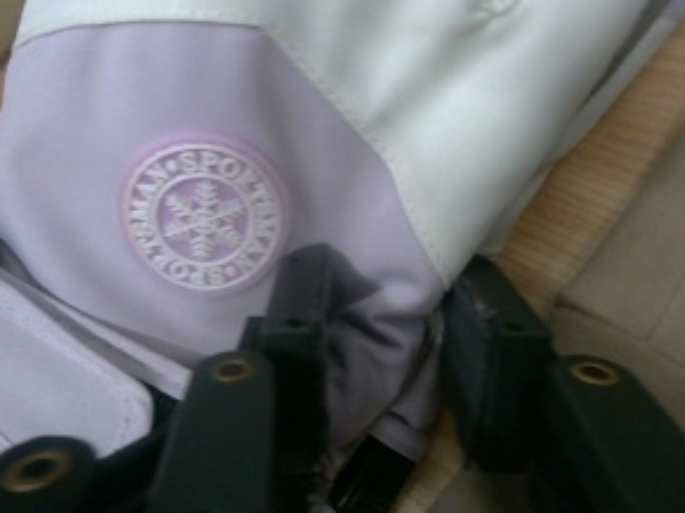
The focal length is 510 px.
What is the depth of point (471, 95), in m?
0.09
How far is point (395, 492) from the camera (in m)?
0.09
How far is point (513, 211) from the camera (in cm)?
10.9
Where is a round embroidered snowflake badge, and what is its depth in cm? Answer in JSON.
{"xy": [206, 216], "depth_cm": 9.3}
